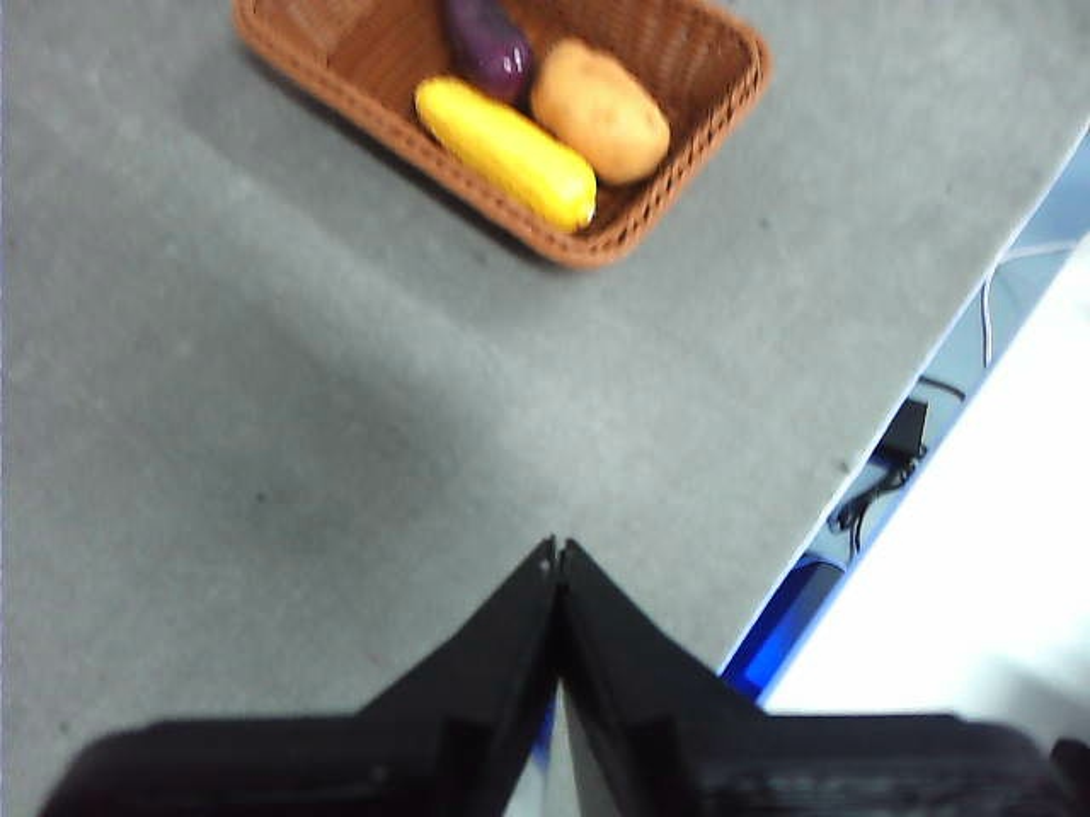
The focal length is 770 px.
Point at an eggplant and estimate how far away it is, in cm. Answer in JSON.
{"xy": [494, 55], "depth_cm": 47.9}
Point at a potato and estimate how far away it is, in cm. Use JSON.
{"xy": [588, 101], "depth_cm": 46.2}
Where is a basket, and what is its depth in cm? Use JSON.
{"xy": [361, 55], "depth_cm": 53.6}
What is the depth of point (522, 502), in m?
0.44
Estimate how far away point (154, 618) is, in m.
0.42
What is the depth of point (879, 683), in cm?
40.9
